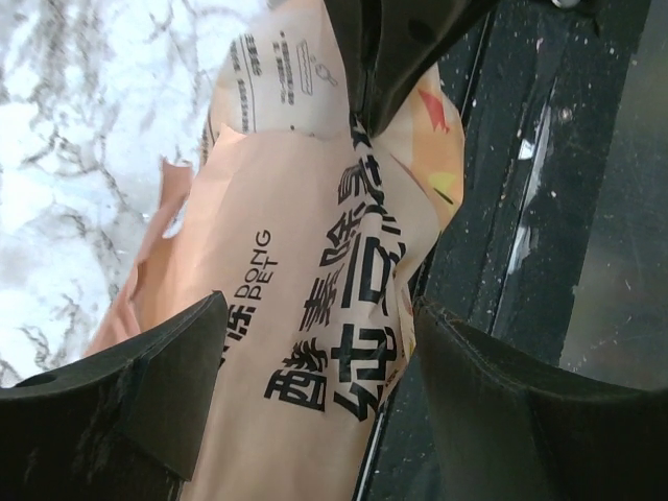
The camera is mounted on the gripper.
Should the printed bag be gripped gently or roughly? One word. Gently
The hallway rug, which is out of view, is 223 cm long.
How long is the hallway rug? 223 cm
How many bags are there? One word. One
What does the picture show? Black gripper fingers are near a crumpled peach-coloured bag with black Chinese writing, beside a white marbled surface and a dark edge.
Of the spot at pixel column 367, row 68 and the orange bag near column 303, row 209, which has the smaller depth? The spot at pixel column 367, row 68
